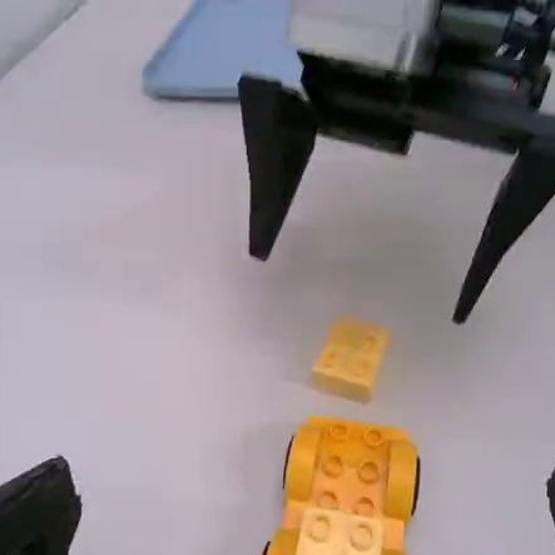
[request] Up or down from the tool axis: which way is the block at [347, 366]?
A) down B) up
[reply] A
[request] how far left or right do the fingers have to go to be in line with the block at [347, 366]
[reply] right 1.8 centimetres
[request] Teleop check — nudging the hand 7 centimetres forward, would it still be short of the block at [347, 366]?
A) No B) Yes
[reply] B
